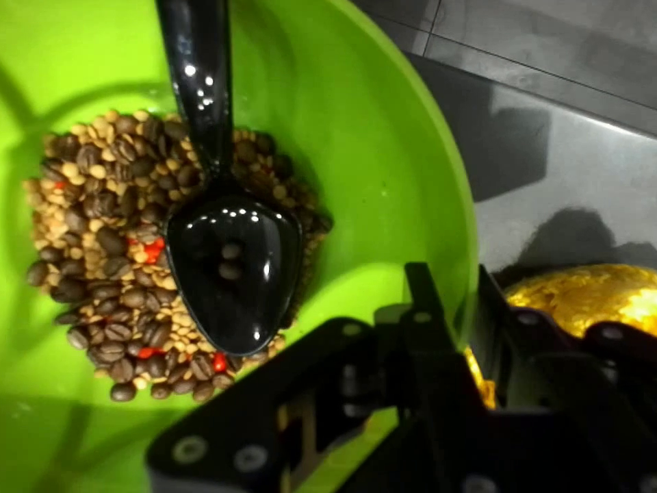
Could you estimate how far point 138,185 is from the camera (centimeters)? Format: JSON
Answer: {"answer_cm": 21.2}
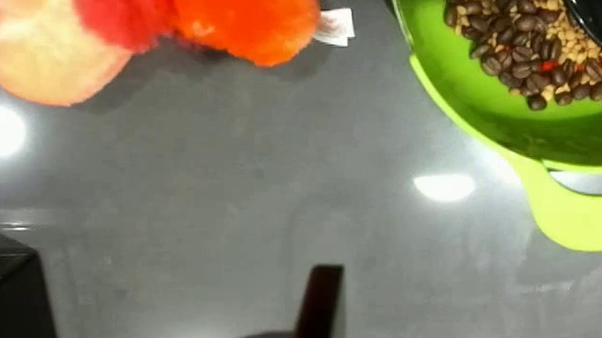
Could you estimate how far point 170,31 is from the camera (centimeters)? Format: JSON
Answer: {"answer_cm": 32.4}
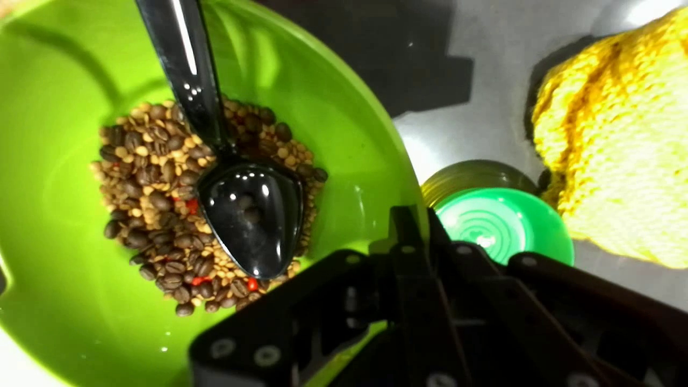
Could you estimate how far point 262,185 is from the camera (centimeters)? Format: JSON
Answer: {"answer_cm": 18.6}
